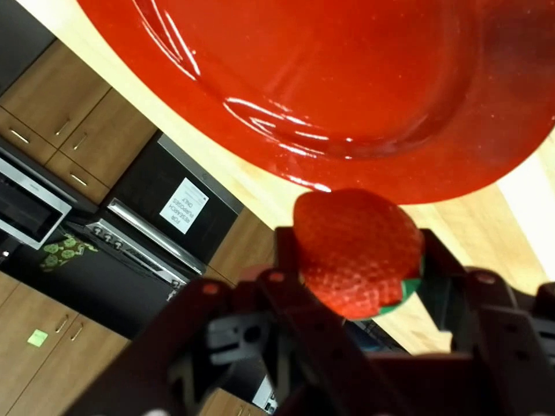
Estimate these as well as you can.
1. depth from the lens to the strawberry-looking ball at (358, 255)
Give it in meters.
The camera is 0.139 m from the strawberry-looking ball at (358, 255).
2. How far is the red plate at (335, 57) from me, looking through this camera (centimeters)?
Depth: 22.1 cm.
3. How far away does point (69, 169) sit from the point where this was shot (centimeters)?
Estimated at 230.3 cm.
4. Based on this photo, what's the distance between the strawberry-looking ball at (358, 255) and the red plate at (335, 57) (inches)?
Around 4.9 in.
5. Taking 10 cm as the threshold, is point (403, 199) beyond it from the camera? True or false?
true
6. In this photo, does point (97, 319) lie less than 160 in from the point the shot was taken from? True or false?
true
